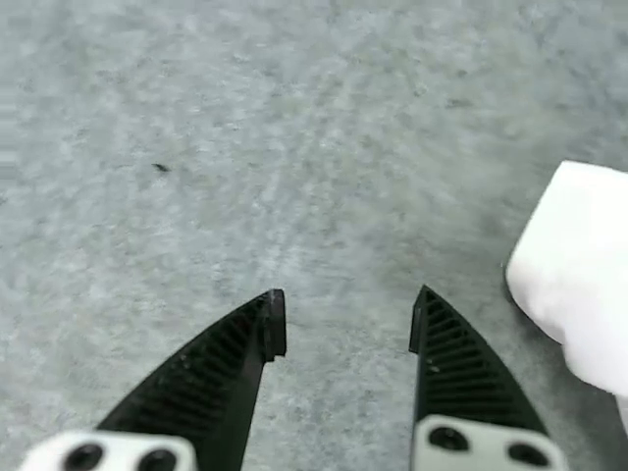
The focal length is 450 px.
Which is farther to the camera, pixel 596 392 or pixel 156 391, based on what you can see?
pixel 596 392

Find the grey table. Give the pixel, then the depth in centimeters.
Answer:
(295, 118), 20.3 centimeters

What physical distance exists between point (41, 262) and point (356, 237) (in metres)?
0.15

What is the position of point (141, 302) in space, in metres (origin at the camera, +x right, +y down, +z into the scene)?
(-0.077, 0.035, 0.214)

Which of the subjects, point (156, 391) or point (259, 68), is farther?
point (259, 68)

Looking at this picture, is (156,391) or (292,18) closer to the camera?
(156,391)

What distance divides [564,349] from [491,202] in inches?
2.75

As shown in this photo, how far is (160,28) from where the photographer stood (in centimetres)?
20.5

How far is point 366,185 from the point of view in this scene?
0.20 meters

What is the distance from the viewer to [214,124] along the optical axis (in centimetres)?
20.6

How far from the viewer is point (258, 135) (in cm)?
20.5

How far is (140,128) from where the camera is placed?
20.8 cm

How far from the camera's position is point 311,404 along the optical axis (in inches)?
8.28

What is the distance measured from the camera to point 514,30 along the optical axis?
7.73 inches

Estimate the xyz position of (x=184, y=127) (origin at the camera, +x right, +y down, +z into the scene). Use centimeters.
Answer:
(-5.4, -4.8, 20.7)

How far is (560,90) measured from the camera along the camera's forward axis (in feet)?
0.64

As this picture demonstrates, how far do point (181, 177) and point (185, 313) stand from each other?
6.4 cm

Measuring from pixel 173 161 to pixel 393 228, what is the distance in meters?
0.11
